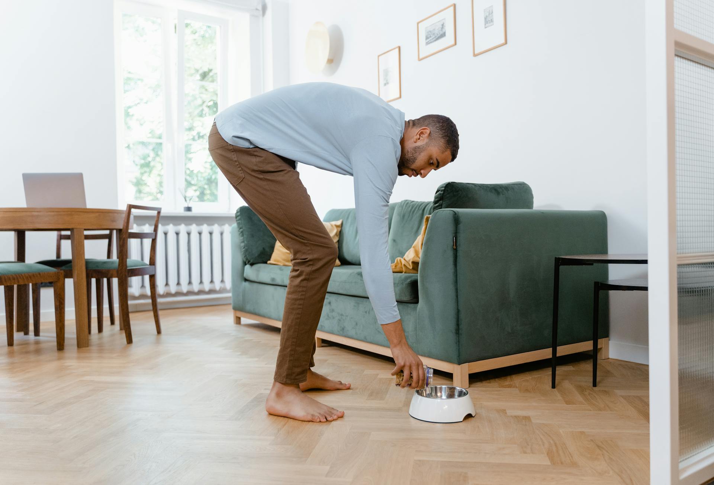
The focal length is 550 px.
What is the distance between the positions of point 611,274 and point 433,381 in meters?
1.03

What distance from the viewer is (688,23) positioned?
1170 millimetres

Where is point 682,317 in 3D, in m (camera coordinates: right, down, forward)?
(0.67, 0.16, 1.15)

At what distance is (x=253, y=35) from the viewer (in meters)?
5.12

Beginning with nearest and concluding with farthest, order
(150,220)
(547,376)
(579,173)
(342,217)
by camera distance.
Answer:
1. (547,376)
2. (579,173)
3. (342,217)
4. (150,220)

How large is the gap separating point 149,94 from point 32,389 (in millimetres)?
3292

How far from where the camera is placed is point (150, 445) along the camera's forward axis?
4.89 feet

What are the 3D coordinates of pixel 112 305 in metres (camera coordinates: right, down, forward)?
(-1.68, 0.43, 3.80)

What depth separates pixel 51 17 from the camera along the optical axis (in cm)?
404

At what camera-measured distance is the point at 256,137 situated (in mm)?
1634

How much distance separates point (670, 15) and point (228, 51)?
4691 millimetres

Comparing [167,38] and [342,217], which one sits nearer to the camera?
[342,217]

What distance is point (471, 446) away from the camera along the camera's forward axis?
1.45m

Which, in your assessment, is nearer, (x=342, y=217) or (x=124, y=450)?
(x=124, y=450)

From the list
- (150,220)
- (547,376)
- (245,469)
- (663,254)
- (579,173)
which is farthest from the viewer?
(150,220)

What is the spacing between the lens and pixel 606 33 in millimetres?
2471

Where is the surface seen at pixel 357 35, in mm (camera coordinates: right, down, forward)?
(4, -1569, 4191)

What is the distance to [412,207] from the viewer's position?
304 centimetres

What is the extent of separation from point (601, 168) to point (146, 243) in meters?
3.38

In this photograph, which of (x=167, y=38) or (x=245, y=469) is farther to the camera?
(x=167, y=38)

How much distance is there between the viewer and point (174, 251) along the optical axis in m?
4.46

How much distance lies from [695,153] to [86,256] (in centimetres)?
406

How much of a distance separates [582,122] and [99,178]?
3424 mm
